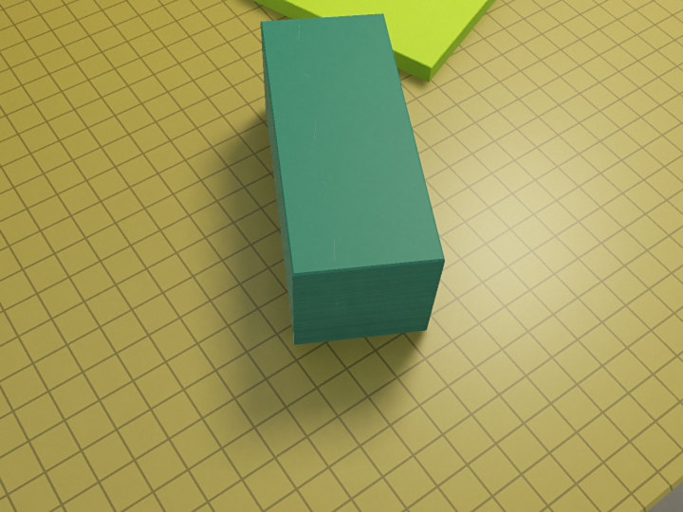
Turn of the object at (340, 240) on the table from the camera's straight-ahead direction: 11 degrees
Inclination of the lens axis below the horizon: 57 degrees
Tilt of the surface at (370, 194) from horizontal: 0 degrees
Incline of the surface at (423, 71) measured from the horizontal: 90 degrees
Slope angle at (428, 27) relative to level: 0 degrees
